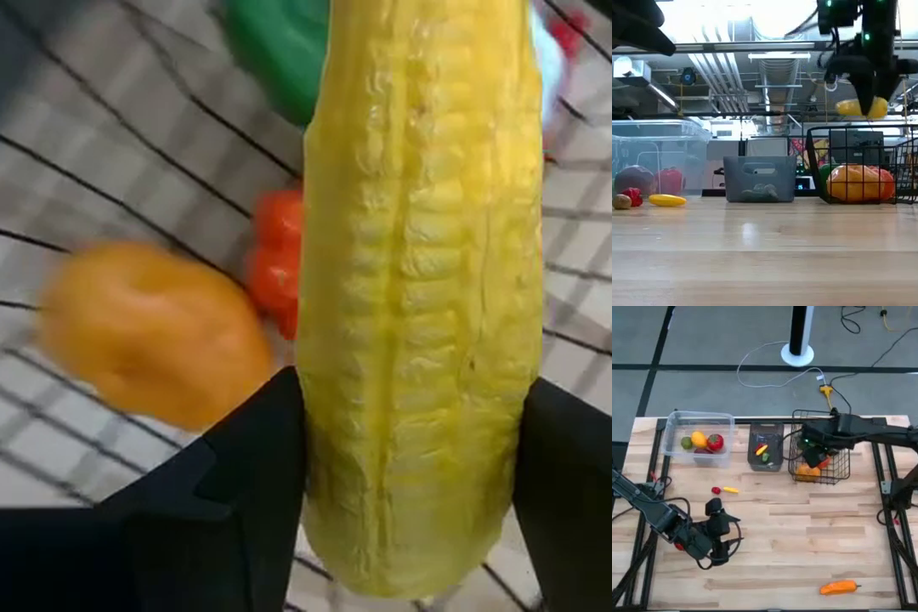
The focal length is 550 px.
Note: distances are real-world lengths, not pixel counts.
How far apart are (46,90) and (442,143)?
23.3 cm

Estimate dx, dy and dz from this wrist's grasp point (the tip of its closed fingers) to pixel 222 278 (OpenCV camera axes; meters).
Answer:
(-0.053, -0.029, 0.109)

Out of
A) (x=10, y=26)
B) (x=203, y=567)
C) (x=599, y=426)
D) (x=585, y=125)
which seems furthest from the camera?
(x=585, y=125)

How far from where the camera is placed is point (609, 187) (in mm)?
279

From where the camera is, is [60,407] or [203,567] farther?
[60,407]

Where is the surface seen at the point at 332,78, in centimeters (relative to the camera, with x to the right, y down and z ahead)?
(0.4, -3.3, 8.0)

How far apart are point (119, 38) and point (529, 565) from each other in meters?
0.33

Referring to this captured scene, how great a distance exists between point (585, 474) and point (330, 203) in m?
0.05

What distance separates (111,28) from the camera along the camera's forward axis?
25.3 centimetres

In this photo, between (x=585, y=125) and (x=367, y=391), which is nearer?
(x=367, y=391)

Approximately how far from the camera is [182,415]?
0.21 m

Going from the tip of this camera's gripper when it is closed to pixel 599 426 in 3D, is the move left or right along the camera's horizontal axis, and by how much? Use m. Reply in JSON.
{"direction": "right", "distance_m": 0.020}

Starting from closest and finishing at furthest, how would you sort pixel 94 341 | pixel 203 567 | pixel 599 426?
pixel 203 567
pixel 599 426
pixel 94 341

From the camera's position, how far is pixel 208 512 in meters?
0.06

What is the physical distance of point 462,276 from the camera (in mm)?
78

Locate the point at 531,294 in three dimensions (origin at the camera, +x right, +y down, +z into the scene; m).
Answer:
(0.035, -0.002, 0.084)

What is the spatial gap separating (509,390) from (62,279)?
17.8 cm

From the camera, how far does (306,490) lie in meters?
0.09

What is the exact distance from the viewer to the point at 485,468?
0.279 ft

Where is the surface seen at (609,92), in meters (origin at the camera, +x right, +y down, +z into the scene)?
(0.160, -0.113, 0.275)

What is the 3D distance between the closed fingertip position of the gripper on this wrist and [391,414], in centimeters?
2.7

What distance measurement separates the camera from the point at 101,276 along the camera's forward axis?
0.21 m

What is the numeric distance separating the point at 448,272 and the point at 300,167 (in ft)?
0.65

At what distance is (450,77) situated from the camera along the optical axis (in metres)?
0.07

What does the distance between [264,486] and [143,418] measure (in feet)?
0.69

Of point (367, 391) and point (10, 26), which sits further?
point (10, 26)

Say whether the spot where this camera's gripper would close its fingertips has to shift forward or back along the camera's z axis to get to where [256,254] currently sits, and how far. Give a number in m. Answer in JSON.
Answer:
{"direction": "forward", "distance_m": 0.108}
